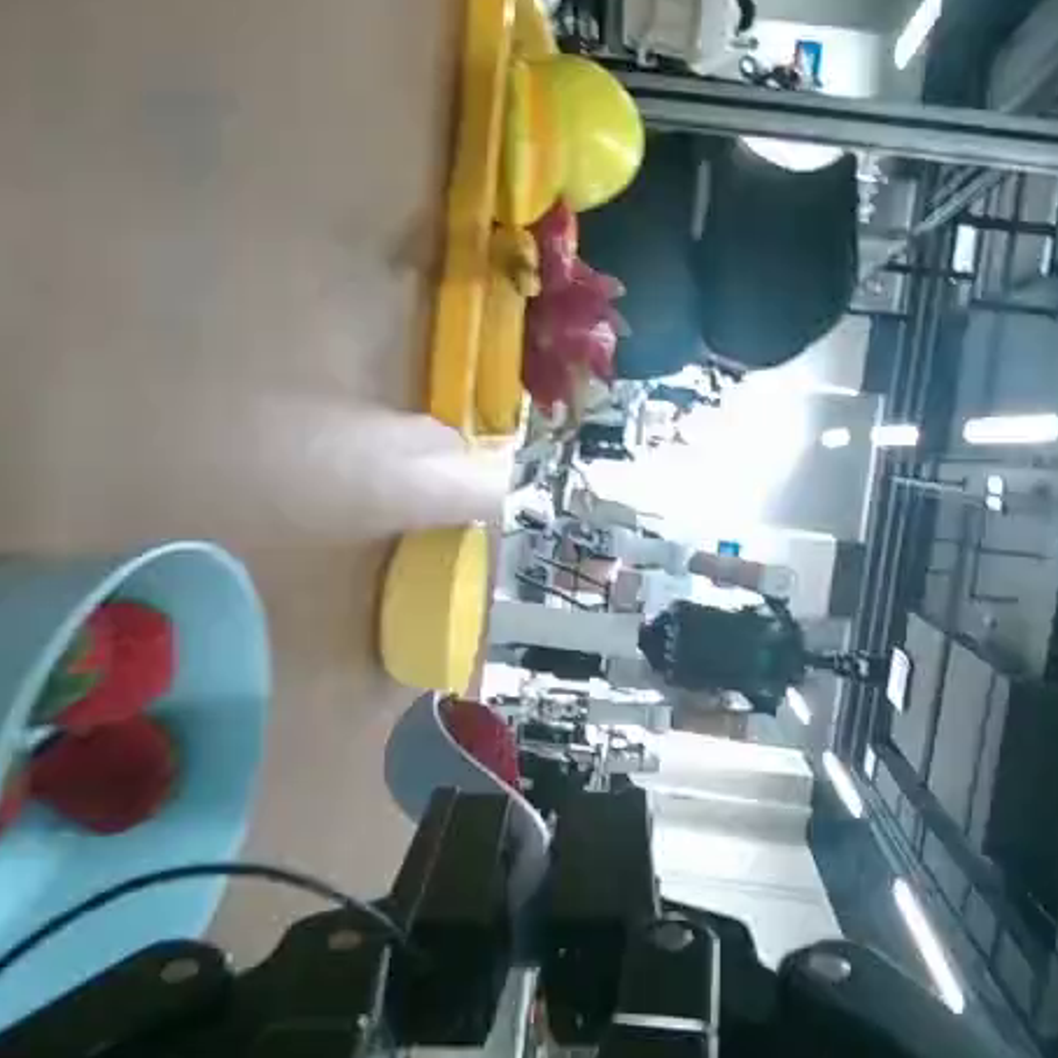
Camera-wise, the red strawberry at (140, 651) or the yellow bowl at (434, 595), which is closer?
the red strawberry
